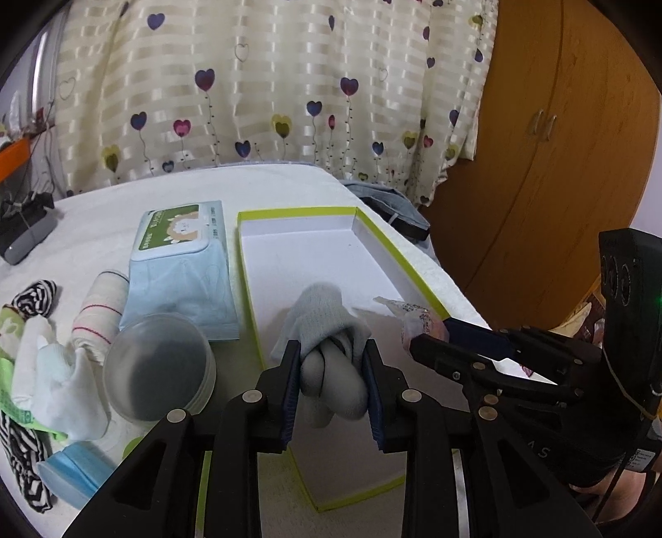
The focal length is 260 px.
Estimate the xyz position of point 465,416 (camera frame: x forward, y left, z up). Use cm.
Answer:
(6.8, -4.5, -4.5)

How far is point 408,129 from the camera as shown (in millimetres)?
765

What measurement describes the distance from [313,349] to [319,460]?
3.42 inches

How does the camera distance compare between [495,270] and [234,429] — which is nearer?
[234,429]

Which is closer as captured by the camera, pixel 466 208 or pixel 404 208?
pixel 404 208

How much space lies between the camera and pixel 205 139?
1.801 feet

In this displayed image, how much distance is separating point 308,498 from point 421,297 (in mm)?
191

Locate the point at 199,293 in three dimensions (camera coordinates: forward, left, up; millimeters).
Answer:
(155, 88, -8)

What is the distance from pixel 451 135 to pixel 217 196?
81.1cm

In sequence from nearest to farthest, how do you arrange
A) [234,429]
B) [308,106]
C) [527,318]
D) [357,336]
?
[234,429] < [357,336] < [308,106] < [527,318]

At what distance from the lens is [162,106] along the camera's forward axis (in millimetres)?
403

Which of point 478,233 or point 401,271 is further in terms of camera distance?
point 478,233

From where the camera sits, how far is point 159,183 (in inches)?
14.38

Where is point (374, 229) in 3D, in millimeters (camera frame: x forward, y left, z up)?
(290, -52, 60)

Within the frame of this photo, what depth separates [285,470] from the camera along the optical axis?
0.125 meters

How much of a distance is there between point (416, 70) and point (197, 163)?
74.8 cm

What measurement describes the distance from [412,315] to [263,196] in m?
0.308

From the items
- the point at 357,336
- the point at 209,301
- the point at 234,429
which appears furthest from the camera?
the point at 209,301

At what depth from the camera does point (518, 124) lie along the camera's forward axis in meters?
0.560

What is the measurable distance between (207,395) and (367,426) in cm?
10.7

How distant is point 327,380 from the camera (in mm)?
97

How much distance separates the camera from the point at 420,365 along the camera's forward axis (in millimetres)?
197

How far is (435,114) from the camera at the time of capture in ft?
2.300
